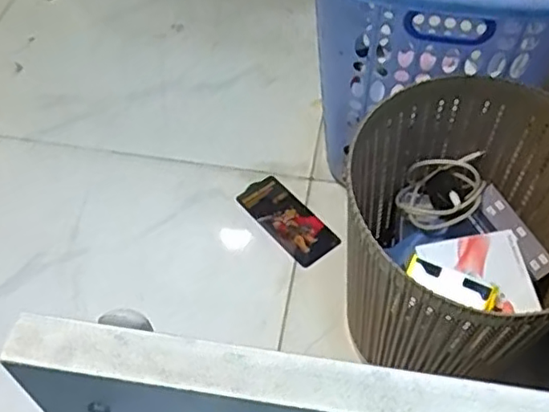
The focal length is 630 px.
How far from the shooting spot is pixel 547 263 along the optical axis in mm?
635

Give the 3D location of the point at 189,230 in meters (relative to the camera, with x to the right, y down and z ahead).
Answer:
(-0.115, 0.033, 0.847)

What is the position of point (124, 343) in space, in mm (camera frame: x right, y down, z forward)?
(-49, 45, 207)

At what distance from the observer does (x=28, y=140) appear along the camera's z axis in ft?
3.015

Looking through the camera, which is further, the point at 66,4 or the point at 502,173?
the point at 66,4

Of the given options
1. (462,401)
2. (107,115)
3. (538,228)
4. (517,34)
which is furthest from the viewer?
(107,115)

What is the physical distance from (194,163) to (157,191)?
0.084 metres

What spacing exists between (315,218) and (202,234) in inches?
6.04

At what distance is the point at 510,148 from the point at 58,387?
559mm

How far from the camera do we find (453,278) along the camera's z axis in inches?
22.59

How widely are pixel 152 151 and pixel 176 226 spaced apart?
0.464 feet

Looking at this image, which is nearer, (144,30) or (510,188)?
(510,188)

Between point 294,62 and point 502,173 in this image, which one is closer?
point 502,173

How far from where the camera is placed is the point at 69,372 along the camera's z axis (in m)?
0.202

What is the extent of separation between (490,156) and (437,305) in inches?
10.03

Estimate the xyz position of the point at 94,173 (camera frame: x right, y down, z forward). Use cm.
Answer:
(-25.6, -4.7, 89.6)

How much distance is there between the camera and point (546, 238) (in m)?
0.654

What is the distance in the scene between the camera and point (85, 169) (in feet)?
2.947

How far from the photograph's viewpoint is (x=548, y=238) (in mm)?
652

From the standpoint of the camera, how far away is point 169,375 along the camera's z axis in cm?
20.0

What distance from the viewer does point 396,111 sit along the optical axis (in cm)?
62.2

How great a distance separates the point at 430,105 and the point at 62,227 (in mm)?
516

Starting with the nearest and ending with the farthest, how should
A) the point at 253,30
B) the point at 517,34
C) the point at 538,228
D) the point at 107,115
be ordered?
the point at 517,34
the point at 538,228
the point at 107,115
the point at 253,30
